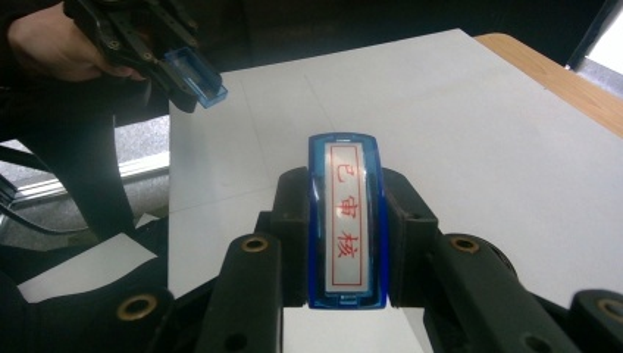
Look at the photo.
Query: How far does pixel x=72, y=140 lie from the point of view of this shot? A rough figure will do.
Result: Somewhere near 15 inches.
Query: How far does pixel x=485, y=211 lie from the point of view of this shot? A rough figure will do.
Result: Somewhere near 12 inches.
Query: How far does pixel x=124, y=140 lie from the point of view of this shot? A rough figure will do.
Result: Somewhere near 57 inches.
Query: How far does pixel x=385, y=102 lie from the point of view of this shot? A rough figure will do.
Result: Somewhere near 17 inches.
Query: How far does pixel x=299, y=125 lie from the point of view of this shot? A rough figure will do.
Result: Somewhere near 16 inches.
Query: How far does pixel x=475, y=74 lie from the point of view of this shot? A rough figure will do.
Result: Somewhere near 18 inches.
